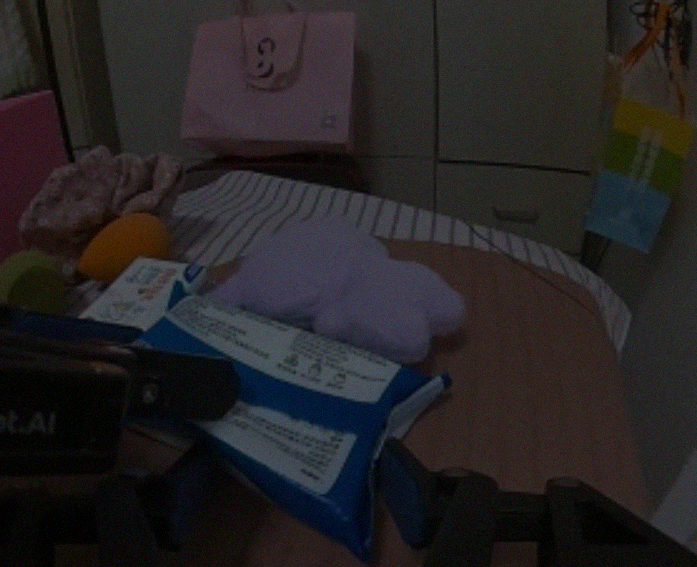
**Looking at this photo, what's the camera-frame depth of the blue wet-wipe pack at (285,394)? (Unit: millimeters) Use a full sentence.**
From where the picture was taken, the blue wet-wipe pack at (285,394) is about 146 mm away.

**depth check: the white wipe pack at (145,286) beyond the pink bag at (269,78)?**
No

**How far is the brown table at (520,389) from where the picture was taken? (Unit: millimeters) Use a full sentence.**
The brown table at (520,389) lies at roughly 199 mm from the camera.

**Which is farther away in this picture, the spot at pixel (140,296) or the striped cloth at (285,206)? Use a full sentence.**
Of the spot at pixel (140,296) and the striped cloth at (285,206), the one farther from the camera is the striped cloth at (285,206).

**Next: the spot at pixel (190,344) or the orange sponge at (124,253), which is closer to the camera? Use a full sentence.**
In the depth comparison of the spot at pixel (190,344) and the orange sponge at (124,253), the closer one is the spot at pixel (190,344).

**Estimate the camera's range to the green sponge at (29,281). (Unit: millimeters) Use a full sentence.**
The photo places the green sponge at (29,281) at a depth of 217 mm.

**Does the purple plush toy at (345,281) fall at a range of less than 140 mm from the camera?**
No

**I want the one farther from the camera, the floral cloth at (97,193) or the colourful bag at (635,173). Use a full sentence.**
Between the floral cloth at (97,193) and the colourful bag at (635,173), the greater distance from the camera belongs to the colourful bag.

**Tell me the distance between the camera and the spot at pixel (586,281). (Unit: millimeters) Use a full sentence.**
From the viewpoint of this photo, the spot at pixel (586,281) is 301 mm away.

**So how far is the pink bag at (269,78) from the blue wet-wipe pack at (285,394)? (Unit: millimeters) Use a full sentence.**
distance from the pink bag at (269,78) to the blue wet-wipe pack at (285,394) is roughly 804 mm

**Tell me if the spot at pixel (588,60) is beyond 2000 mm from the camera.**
No

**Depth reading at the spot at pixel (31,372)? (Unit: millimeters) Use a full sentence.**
Relative to the camera, the spot at pixel (31,372) sits at a depth of 69 mm.

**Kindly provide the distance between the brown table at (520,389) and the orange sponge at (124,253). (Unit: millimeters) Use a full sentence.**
A string stretched from the brown table at (520,389) to the orange sponge at (124,253) would measure 206 mm.

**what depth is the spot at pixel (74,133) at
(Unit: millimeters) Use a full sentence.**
From the lens, the spot at pixel (74,133) is about 1153 mm away.

